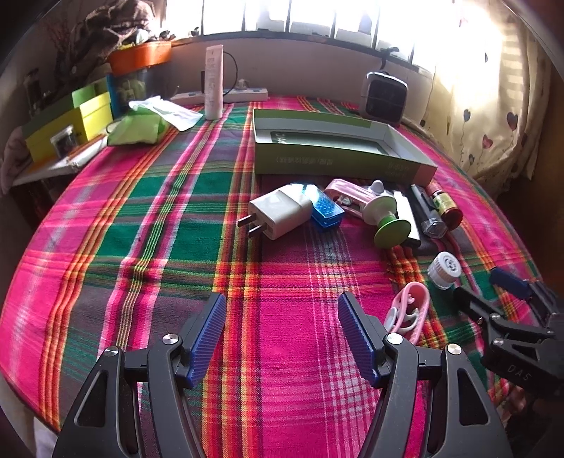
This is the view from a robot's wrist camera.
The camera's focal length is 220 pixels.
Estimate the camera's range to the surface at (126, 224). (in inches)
6.2 inches.
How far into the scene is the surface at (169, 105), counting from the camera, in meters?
It's about 0.311 meters away.
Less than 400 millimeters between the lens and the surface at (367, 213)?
yep
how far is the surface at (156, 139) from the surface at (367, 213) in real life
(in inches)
Approximately 11.9 inches.
